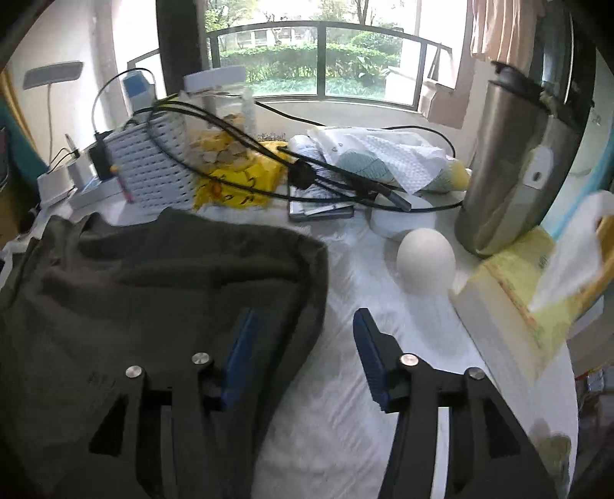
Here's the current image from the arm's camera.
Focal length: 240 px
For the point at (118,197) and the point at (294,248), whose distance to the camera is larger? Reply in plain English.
I'd go with the point at (118,197).
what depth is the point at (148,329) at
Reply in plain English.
It's roughly 136mm from the lens.
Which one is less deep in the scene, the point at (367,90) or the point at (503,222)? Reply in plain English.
The point at (503,222) is nearer.
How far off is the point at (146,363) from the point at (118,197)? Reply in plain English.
Roughly 295mm.
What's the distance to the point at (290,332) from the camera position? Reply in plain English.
It's roughly 131mm from the lens.
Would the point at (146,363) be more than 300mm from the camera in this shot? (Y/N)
N
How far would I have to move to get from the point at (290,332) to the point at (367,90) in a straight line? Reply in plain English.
roughly 1892mm
